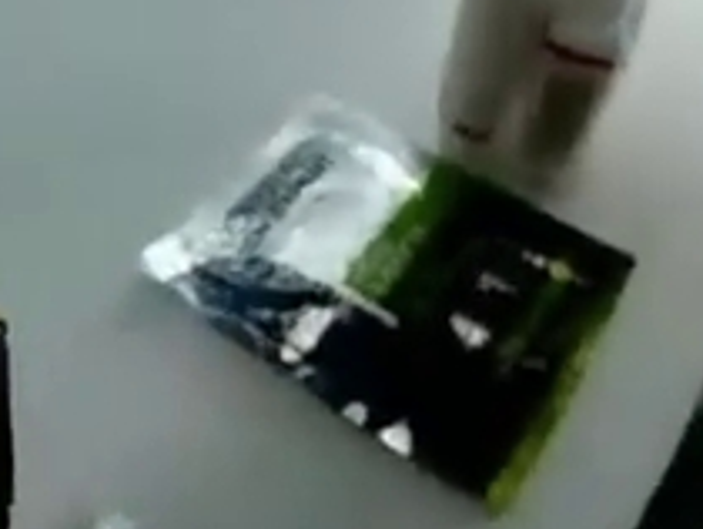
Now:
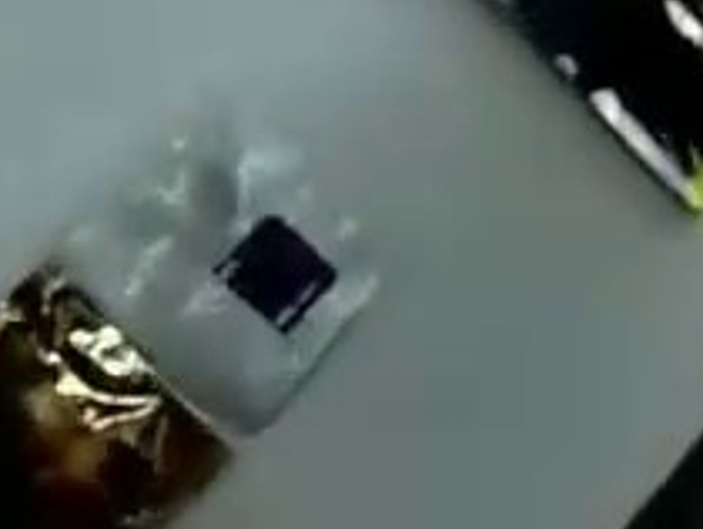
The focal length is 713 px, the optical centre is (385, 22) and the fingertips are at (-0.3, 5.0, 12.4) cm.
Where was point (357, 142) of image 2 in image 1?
[186, 516]
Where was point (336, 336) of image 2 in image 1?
out of view
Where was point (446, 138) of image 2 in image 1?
[258, 501]
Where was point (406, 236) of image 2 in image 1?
out of view
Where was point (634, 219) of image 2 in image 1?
out of view
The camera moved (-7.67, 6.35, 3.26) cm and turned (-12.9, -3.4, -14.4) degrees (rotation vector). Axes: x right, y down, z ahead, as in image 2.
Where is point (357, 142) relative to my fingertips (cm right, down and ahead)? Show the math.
Match in image 1: (186, 516)
Lens distortion: too large to triangulate
Depth by eye: about 18.1 cm
Right of the camera = (x - centre x) * depth / focal length = (357 - 385) * 18.1 / 713 = -0.7 cm
Down from the camera = (y - centre y) * depth / focal length = (142 - 22) * 18.1 / 713 = 3.0 cm
From the fingertips = (right, down, depth) - fingertips = (-0.7, 3.0, 18.1) - (-0.3, 5.0, 12.4) = (-0.4, -2.0, 5.7) cm
Would closing now pinch that exact spot? no
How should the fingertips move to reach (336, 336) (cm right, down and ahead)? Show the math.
Match in image 1: out of view, so can't triangulate
Depth by eye: about 15.3 cm
Right of the camera: about -1.1 cm
Down from the camera: about 7.3 cm
From the fingertips = (right, down, depth) - fingertips = (-1.1, 7.3, 15.3) - (-0.3, 5.0, 12.4) = (-0.8, 2.3, 2.9) cm
Would closing now pinch that exact spot? no
